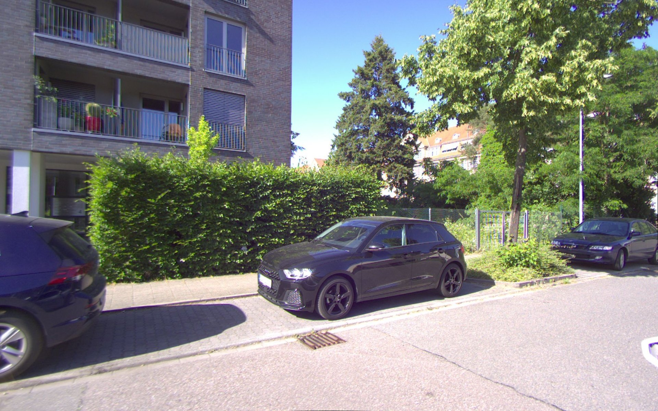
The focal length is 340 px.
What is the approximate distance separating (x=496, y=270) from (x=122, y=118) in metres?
14.3

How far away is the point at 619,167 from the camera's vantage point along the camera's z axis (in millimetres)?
17971

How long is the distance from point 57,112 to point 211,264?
8.49 m

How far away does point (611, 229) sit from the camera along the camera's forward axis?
10149 mm

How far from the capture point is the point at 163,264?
23.3ft

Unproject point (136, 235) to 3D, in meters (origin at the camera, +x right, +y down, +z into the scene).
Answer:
(-4.01, 0.54, 6.94)

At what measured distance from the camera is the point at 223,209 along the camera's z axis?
775 centimetres

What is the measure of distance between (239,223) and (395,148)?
29.8m

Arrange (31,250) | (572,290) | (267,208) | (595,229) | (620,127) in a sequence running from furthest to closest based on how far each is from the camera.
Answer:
1. (620,127)
2. (595,229)
3. (267,208)
4. (572,290)
5. (31,250)

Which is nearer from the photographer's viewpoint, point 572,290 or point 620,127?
point 572,290

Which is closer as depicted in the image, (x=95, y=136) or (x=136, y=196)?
(x=136, y=196)

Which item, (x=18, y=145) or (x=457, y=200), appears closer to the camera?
(x=18, y=145)

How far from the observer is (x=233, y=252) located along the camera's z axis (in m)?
7.86

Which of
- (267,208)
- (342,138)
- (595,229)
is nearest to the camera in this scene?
(267,208)

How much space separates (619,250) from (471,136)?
14256mm

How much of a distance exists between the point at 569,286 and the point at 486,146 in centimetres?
1601

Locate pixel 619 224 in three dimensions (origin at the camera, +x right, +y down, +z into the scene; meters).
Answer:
(9.84, 0.56, 11.54)

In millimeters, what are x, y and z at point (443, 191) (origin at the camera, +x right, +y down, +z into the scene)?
(7237, -1048, 21870)

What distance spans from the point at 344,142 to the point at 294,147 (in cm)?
1703

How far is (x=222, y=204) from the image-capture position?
7679mm

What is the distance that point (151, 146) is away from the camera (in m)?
12.3

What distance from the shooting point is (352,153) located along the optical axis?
36.4 m

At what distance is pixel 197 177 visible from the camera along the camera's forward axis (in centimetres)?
741
